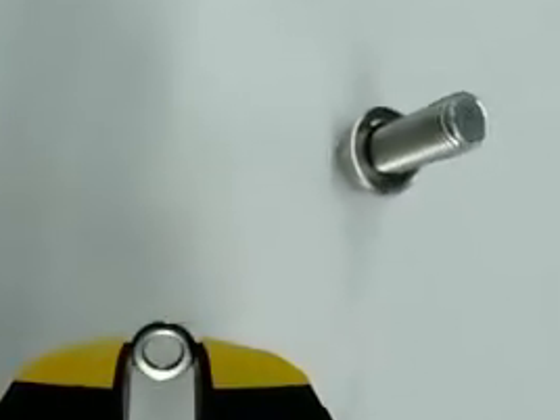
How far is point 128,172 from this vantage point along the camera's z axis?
15.8 cm

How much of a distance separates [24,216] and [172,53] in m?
0.088

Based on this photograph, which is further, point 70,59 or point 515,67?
point 515,67

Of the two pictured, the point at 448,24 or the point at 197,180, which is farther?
the point at 448,24

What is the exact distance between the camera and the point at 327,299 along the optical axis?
0.181 metres

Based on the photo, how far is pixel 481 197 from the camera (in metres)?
0.212

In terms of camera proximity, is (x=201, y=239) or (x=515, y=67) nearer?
(x=201, y=239)

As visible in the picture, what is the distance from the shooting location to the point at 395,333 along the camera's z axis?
0.628 feet

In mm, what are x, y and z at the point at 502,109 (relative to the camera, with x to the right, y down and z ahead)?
(128, -49, 223)

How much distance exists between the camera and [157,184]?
6.37 inches

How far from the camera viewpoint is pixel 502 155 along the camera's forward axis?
220 mm

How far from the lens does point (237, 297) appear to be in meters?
0.169

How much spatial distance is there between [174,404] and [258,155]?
0.103 meters

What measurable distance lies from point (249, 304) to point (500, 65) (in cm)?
18.9

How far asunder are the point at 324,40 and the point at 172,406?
165mm

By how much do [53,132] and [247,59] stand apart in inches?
3.32

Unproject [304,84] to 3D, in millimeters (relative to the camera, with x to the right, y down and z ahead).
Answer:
(12, -52, 184)

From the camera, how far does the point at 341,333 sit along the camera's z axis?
0.183 meters

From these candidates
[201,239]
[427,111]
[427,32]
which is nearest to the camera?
[427,111]

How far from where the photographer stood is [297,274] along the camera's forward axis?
177 millimetres

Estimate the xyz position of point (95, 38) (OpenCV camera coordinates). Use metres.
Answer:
(-0.072, -0.069, 0.157)

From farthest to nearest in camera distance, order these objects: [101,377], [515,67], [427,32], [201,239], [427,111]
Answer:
1. [515,67]
2. [427,32]
3. [201,239]
4. [427,111]
5. [101,377]

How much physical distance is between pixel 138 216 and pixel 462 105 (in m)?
0.119
